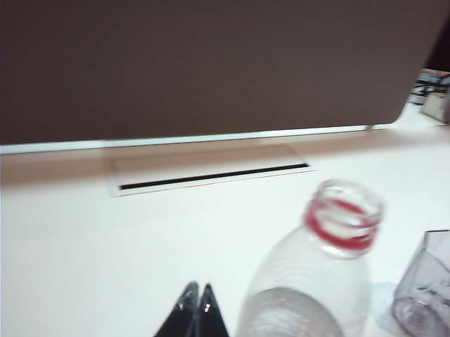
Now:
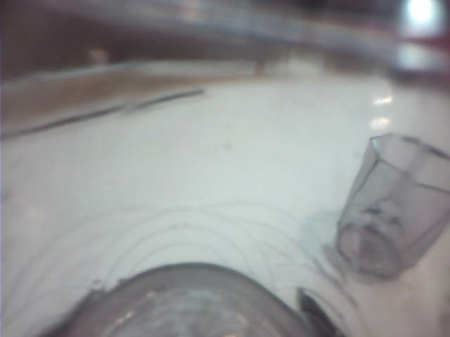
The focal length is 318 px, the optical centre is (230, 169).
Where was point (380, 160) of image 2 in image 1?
[426, 249]
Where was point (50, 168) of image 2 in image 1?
[202, 209]
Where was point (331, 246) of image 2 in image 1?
[390, 308]
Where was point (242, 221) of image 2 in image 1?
[322, 273]
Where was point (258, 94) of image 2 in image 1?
[354, 176]
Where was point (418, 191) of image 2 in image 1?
out of view
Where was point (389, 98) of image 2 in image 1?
out of view
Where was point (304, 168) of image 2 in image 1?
[382, 245]
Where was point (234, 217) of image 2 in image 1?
[317, 269]
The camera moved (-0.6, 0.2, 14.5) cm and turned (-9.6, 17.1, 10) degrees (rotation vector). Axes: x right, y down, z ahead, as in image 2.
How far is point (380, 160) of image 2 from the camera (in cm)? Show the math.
Match in image 1: (426, 249)
Lens distortion: small
Corrected for the turn = (426, 249) rotated by (9.6, -17.1, -10) degrees = (315, 165)
Disparity in x = 315 - 380 = -65 px
Pixels from centre = 315 - 230 = 85 px
Depth = (focal length * move right - pixels from centre * move ahead) / disparity = (318 * (-0.6) - 85 * 14.5) / (-65) = (-190.8 - 1232.5) / (-65) = -1423.3 / (-65) = 21.9 cm
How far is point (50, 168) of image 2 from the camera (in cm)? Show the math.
Match in image 1: (202, 209)
Lens distortion: small
Corrected for the turn = (202, 209) rotated by (9.6, -17.1, -10) degrees = (105, 170)
Disparity in x = 105 - 50 = 55 px
Pixels from centre = 105 - 230 = -125 px
Depth = (focal length * move right - pixels from centre * move ahead) / disparity = (318 * (-0.6) - (-125) * 14.5) / 55 = (-190.8 - (-1812.5)) / 55 = 1621.7 / 55 = 29.5 cm
